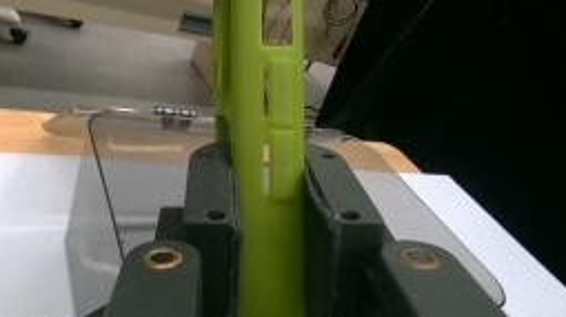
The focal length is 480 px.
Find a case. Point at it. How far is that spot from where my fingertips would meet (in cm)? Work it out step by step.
Where the fingertips would meet: at (255, 186), depth ≈ 11.4 cm
Case: at (260, 123), depth ≈ 9.5 cm
Forward = object depth - fingertip depth = 9.5 - 11.4 = -1.9 cm
Right of the fingertips ≈ 0.0 cm
Down from the fingertips ≈ -1.4 cm
Distance = sqrt(forward^2 + right^2 + down^2) = sqrt((-1.9)^2 + 0.0^2 + (-1.4)^2) = 2.4 cm
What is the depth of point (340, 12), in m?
1.67
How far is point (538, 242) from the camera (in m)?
1.24
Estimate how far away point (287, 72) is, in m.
0.10
